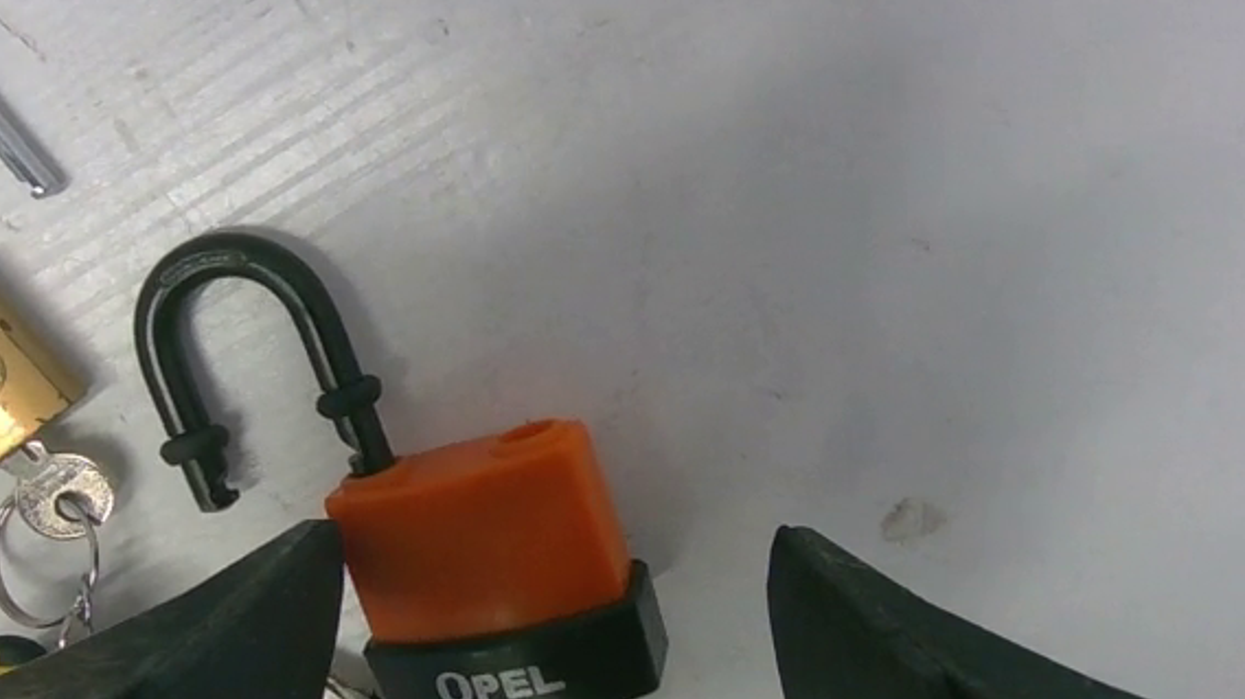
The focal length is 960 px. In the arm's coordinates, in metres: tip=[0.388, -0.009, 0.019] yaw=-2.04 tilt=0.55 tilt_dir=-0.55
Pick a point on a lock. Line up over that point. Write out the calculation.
Lock: pixel (505, 588)
Spot straight below the gripper: (552, 540)
Gap right in the image ≈ -0.008 m
Gap up in the image ≈ -0.004 m
Image right, in the arm's axes = (cos(yaw), sin(yaw)) = (cos(-2.04), sin(-2.04)) = (-0.452, -0.892)
Image up, in the arm's axes = (-sin(yaw), cos(yaw)) = (0.892, -0.452)
Move = gap right × image right + gap up × image up = -0.008 × (-0.452, -0.892) + (-0.004) × (0.892, -0.452) = (0.000, 0.009) m
New position = tip + move = (0.388, -0.009) + (0.000, 0.009) = (0.388, 0.000) m
Length of the move = √(0.000² + 0.009²) = 0.009 m
Lined up before moving (within 0.02 m)? 0.009 < 0.02, so yes
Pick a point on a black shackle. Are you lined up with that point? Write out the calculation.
Black shackle: pixel (226, 255)
Spot straight below the gripper: (552, 540)
Gap right in the image ≈ -0.049 m
Gap up in the image ≈ 0.043 m
Image right, in the arm's axes = (cos(yaw), sin(yaw)) = (cos(-2.04), sin(-2.04)) = (-0.452, -0.892)
Image up, in the arm's axes = (-sin(yaw), cos(yaw)) = (0.892, -0.452)
Move = gap right × image right + gap up × image up = -0.049 × (-0.452, -0.892) + 0.043 × (0.892, -0.452) = (0.061, 0.024) m
New position = tip + move = (0.388, -0.009) + (0.061, 0.024) = (0.449, 0.015) m
Length of the move = √(0.061² + 0.024²) = 0.066 m
Lined up (within 0.02 m)? 0.066 ≥ 0.02, so no
